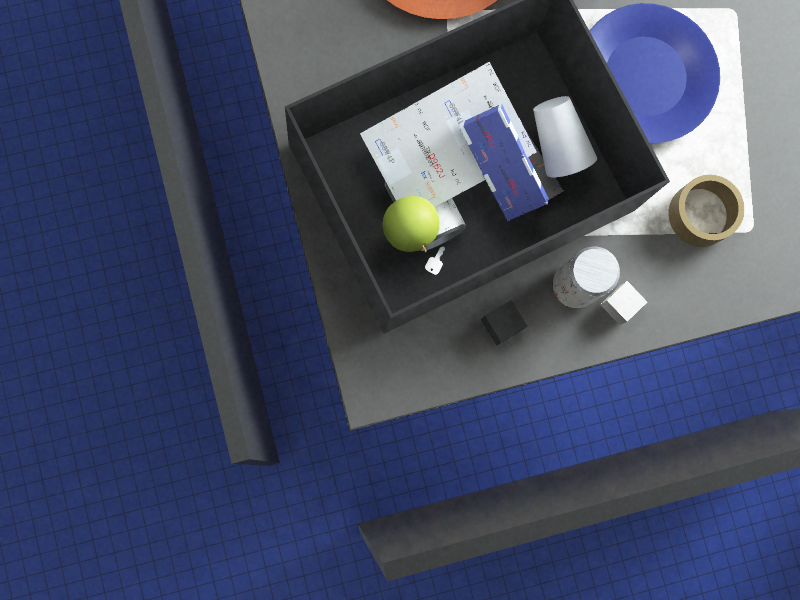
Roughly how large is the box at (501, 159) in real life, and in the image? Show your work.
True size ≈ 14.6 cm
Edges: (479, 114), (528, 211)
Apparent size = √((528 − 479)² + (211 − 114)²) = 109 px
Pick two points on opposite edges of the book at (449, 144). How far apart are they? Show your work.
True size ≈ 13.0 cm
Edges: (425, 98), (472, 186)
Apparent size = √((472 − 425)² + (186 − 98)²) = 100 px
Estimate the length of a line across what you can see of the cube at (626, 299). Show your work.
True size ≈ 4.9 cm
Edges: (610, 315), (636, 291)
Apparent size = √((636 − 610)² + (315 − 291)²) = 35 px
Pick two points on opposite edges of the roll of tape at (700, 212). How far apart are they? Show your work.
True size ≈ 10.4 cm
Edges: (672, 227), (740, 193)
Apparent size = √((740 − 672)² + (227 − 193)²) = 76 px
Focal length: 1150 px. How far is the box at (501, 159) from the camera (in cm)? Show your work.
Distance from the camera = focal length × true size ÷ apparent size = 1150 × 14.6 ÷ 109 = 154.0 cm
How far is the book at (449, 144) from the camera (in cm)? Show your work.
Distance from the camera = focal length × true size ÷ apparent size = 1150 × 13.0 ÷ 100 = 149.5 cm
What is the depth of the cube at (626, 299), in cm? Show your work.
Distance from the camera = focal length × true size ÷ apparent size = 1150 × 4.9 ÷ 35 = 161.0 cm
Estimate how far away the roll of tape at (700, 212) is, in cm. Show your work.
Distance from the camera = focal length × true size ÷ apparent size = 1150 × 10.4 ÷ 76 = 157.4 cm
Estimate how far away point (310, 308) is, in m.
2.193
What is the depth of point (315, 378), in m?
2.174
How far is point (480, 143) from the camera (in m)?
1.480
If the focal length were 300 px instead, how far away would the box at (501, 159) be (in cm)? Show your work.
Distance from the camera = focal length × true size ÷ apparent size = 300 × 14.6 ÷ 109 = 40.2 cm
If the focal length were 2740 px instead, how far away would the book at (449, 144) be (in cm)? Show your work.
Distance from the camera = focal length × true size ÷ apparent size = 2740 × 13.0 ÷ 100 = 356.2 cm
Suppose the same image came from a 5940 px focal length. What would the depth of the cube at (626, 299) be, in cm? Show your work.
Distance from the camera = focal length × true size ÷ apparent size = 5940 × 4.9 ÷ 35 = 831.6 cm
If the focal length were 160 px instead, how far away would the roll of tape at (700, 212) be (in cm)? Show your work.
Distance from the camera = focal length × true size ÷ apparent size = 160 × 10.4 ÷ 76 = 21.9 cm
